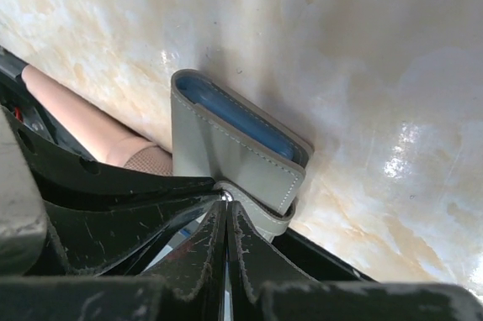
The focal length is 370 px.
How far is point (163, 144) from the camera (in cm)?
25.6
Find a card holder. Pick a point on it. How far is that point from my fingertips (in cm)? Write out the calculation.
Where the fingertips would meet: at (227, 206), depth ≈ 14.9 cm
Card holder: at (236, 147), depth ≈ 16.2 cm
Forward = object depth - fingertip depth = 16.2 - 14.9 = 1.3 cm
Right of the fingertips ≈ 0.3 cm
Down from the fingertips ≈ -2.4 cm
Distance = √(forward² + right² + down²) = √(1.3² + 0.3² + (-2.4)²) = 2.7 cm
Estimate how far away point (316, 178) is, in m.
0.17
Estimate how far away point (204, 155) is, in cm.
18.2
